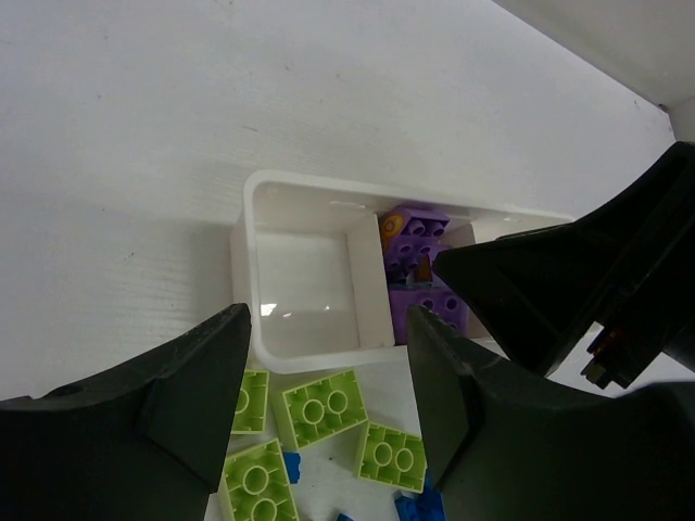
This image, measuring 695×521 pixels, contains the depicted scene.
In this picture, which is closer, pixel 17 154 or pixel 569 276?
pixel 569 276

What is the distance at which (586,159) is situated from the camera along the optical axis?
1.690 feet

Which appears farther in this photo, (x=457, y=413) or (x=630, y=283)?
(x=630, y=283)

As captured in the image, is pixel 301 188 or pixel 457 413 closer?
pixel 457 413

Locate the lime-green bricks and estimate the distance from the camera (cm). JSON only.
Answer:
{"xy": [324, 406], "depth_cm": 23.9}

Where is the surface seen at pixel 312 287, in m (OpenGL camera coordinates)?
(-0.024, -0.013, -0.274)

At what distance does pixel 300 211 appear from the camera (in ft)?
0.83

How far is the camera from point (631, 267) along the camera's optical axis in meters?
0.14

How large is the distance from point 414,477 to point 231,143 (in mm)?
237

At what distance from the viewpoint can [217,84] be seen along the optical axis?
0.28 metres

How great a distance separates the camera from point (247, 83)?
292 mm

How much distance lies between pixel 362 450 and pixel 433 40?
380 mm

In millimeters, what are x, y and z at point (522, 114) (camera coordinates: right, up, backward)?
(190, 168, -464)

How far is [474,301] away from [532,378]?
0.13 meters

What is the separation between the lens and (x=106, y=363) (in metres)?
0.21

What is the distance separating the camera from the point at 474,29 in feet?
1.51

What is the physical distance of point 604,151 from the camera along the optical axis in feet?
1.79

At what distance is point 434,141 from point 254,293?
9.94 inches
